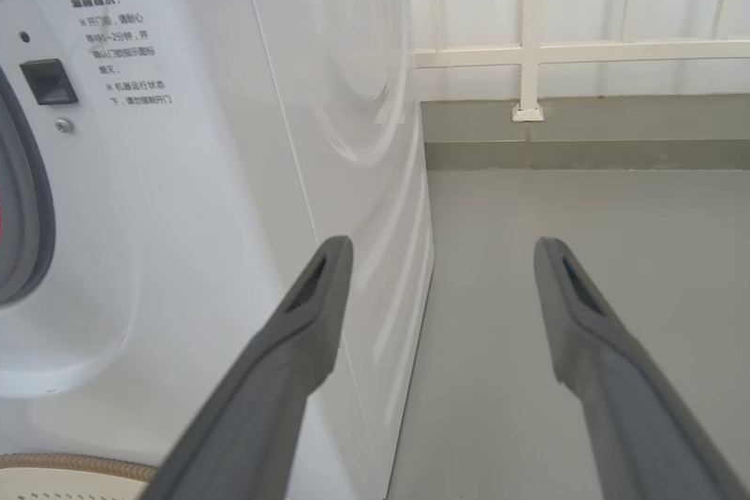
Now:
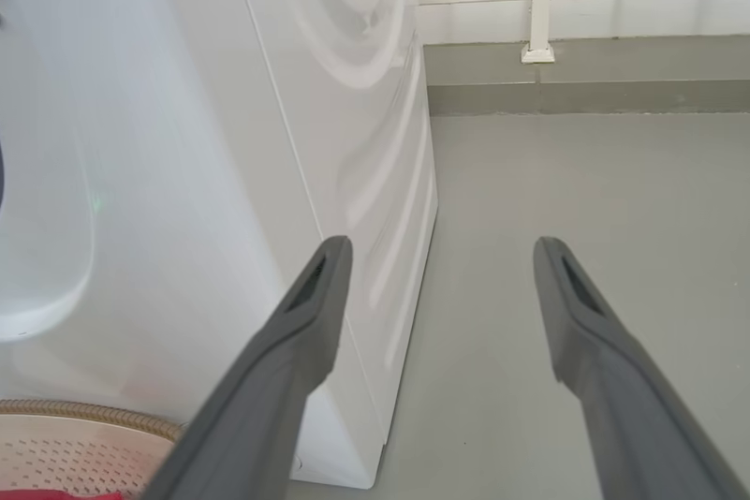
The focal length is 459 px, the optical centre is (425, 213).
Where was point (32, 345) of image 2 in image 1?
[58, 401]
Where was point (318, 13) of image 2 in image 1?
[335, 109]
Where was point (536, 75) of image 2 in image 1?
[526, 133]
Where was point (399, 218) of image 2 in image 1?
[399, 276]
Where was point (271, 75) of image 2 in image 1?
[297, 170]
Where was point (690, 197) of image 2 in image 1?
[674, 251]
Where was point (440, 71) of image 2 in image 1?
[436, 129]
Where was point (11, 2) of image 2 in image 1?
[88, 118]
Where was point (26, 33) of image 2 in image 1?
[96, 139]
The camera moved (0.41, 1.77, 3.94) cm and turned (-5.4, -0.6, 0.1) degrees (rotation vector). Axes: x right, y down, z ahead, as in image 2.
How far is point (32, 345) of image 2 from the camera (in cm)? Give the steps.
In image 1: (58, 401)
Lens distortion: too large to triangulate
Estimated depth ≈ 33.3 cm
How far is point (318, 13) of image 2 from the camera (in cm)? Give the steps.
In image 1: (335, 109)
Lens distortion: small
Corrected for the turn = (335, 109) rotated by (5.4, 0.6, -0.1) degrees = (337, 63)
Disparity in y = 63 - 13 = 50 px
Pixels from centre = 63 - 213 = -150 px
Depth = (focal length * move down - pixels from centre * move ahead) / disparity = (459 * 1.77 - (-150) * 3.94) / 50 = (812.43 - (-591)) / 50 = 1403.43 / 50 = 28.1 cm
